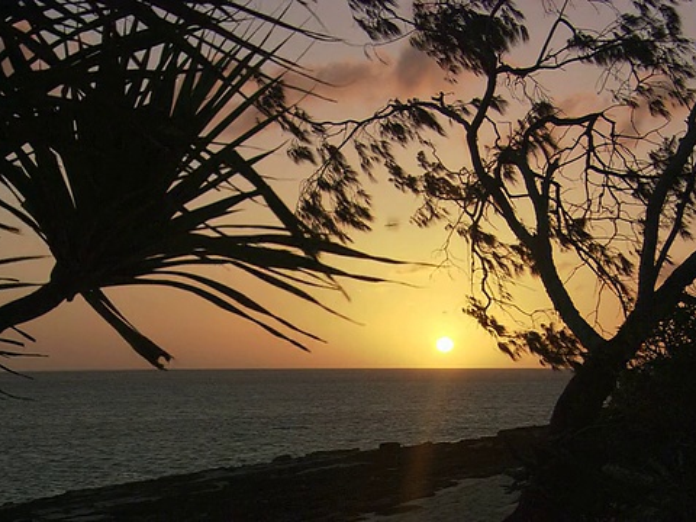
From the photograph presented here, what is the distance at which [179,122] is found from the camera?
11.1 ft

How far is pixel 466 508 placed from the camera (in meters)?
12.6

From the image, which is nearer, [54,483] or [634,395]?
[634,395]

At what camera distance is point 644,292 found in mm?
12227

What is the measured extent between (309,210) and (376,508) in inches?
177

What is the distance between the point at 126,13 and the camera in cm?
285

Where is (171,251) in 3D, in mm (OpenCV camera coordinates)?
(-556, -30, 3057)

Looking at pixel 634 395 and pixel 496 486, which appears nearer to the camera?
pixel 634 395

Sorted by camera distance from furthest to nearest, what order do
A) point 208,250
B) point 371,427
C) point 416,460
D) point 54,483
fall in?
point 371,427
point 54,483
point 416,460
point 208,250

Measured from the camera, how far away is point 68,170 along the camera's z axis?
10.0 feet

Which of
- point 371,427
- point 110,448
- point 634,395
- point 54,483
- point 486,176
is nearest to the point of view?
point 634,395

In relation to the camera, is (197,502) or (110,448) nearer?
(197,502)

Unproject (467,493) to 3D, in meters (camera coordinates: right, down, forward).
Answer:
(1.67, 3.25, 13.67)

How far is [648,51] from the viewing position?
44.9 ft

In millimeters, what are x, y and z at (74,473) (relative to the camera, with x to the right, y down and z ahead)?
(-12082, 9391, 42642)

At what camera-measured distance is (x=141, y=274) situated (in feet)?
10.6

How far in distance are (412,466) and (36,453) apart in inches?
1659

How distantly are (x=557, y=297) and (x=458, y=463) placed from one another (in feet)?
20.8

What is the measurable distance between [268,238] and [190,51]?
0.62m

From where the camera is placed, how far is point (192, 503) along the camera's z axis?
51.9 ft

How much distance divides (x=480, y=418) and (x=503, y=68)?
66.5 metres

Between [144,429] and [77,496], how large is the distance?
2195 inches

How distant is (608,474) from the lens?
9.75 m
